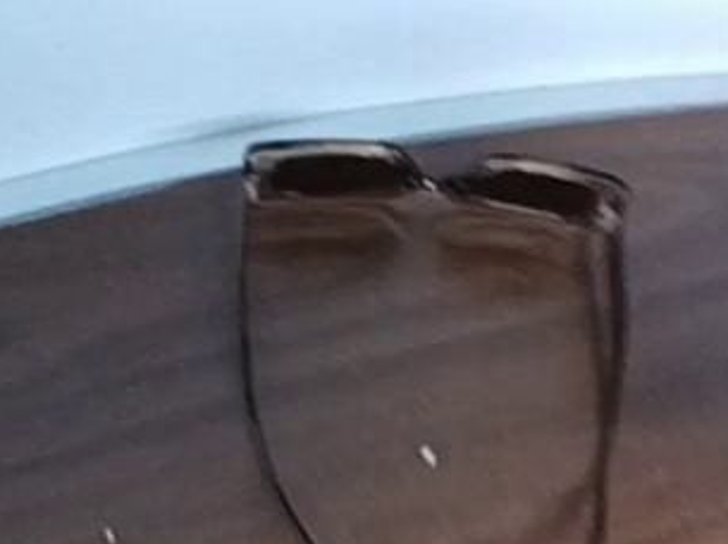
Pixel (316, 204) lies at roughly 0.32m from the camera.
A string stretched from pixel (633, 330) to pixel (316, 375) would measure 0.13m.
The range from the camera to pixel (316, 375) is 0.28m.
By my estimate, pixel (633, 330) is 0.31m from the camera.
